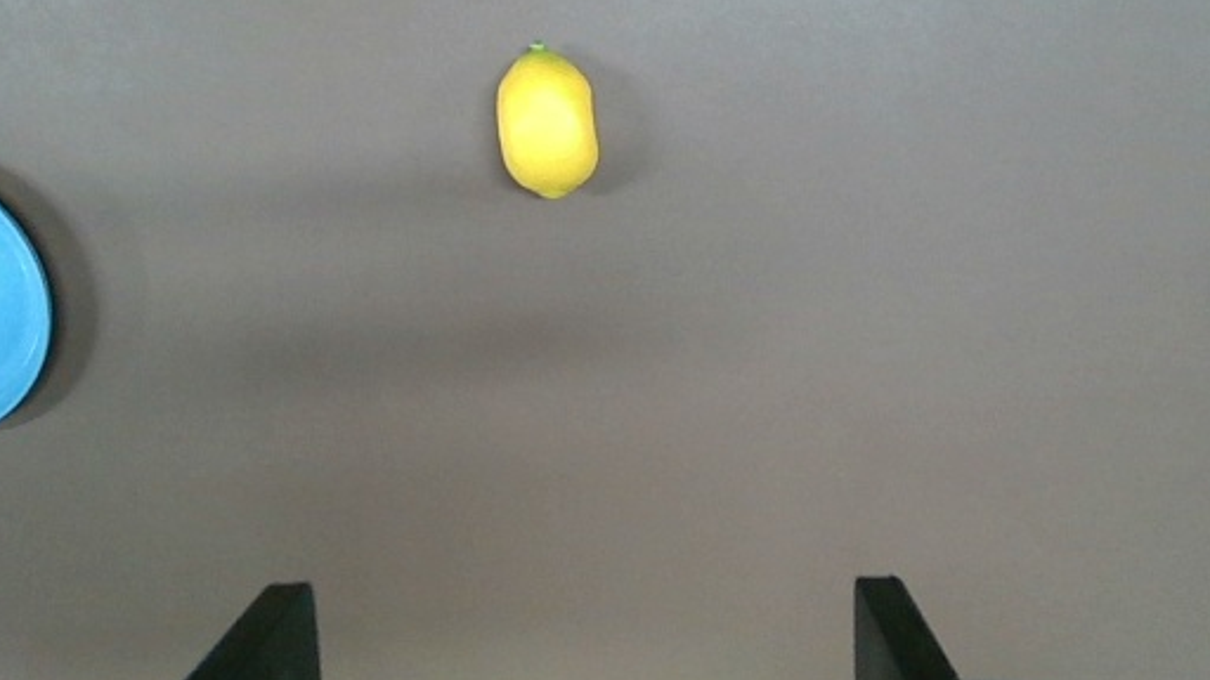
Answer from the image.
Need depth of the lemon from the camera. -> Approx. 523mm
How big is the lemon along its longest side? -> Approx. 93mm
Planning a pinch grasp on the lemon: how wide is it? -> Approx. 54mm
